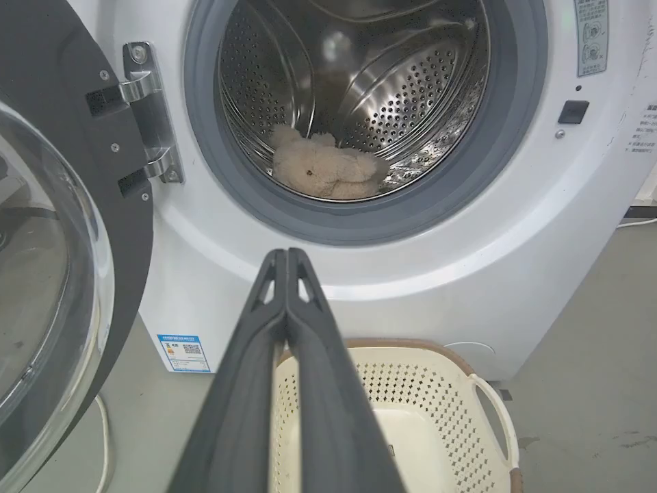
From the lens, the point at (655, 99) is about 31 cm away.
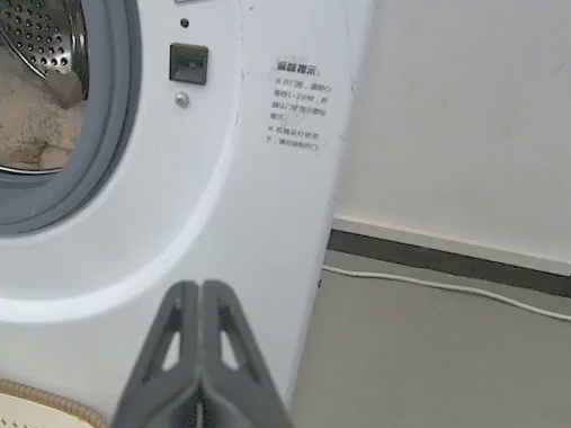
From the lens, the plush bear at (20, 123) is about 54 cm away.
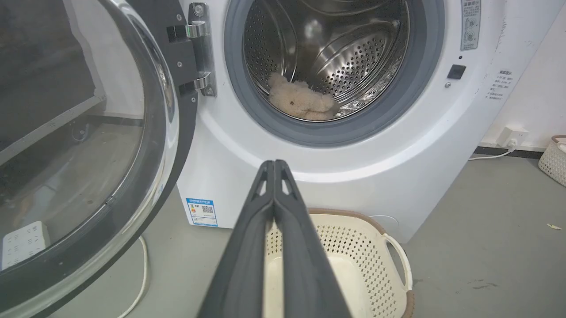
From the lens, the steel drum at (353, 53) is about 69 cm away.
